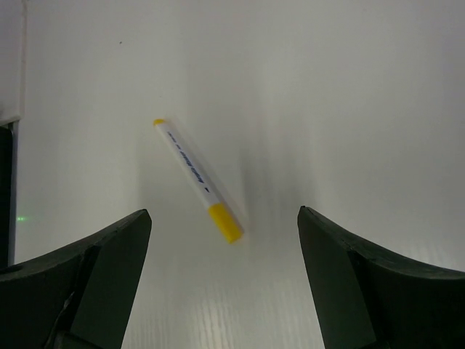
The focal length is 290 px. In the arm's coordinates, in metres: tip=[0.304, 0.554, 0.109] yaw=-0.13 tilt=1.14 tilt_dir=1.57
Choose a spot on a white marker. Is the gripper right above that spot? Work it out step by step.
White marker: pixel (219, 212)
Going straight down, the gripper lands at: (251, 223)
Error right in the image ≈ -0.023 m
Error up in the image ≈ 0.008 m
Image right, in the arm's axes = (cos(yaw), sin(yaw)) = (cos(-0.13), sin(-0.13)) = (0.992, -0.130)
Image up, in the arm's axes = (-sin(yaw), cos(yaw)) = (0.130, 0.992)
Move = error right · image right + error up · image up = -0.023 · (0.992, -0.130) + 0.008 · (0.130, 0.992) = (-0.022, 0.011) m
Target = tip + move = (0.304, 0.554) + (-0.022, 0.011) = (0.282, 0.565) m
Length of the move = √((-0.022)² + 0.011²) = 0.025 m
Lined up (within 0.02 m)? 0.025 ≥ 0.02, so no
